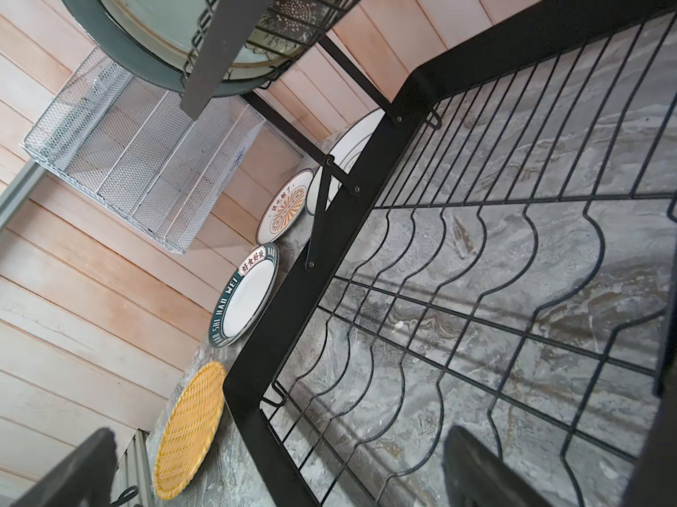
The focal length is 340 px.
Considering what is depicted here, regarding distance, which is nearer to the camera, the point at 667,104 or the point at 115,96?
the point at 667,104

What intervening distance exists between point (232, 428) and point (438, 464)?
0.925 feet

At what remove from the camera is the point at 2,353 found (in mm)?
517

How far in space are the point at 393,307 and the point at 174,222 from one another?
447 mm

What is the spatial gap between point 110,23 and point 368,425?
34.5 cm

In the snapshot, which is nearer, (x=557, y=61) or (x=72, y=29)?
(x=557, y=61)

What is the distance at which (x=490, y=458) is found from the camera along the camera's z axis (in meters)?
0.084

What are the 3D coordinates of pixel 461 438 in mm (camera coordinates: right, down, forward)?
(30, 44, 92)

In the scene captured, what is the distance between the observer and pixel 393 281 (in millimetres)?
355

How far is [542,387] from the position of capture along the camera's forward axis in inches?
8.62

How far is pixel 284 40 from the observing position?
24.1 centimetres

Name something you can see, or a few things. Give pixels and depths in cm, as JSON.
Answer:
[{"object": "sunburst plate", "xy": [285, 202], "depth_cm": 71.8}, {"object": "yellow ribbed plate", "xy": [189, 427], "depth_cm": 47.7}, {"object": "lettered plate", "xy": [248, 297], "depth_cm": 58.7}]

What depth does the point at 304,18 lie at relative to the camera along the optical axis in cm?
22.2

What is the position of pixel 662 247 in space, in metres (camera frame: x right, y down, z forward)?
(0.172, -0.003, 0.221)

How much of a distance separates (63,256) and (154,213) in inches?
8.61

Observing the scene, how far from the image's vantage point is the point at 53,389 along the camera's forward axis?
0.566m

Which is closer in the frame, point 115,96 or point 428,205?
point 428,205

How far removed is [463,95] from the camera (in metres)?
0.420
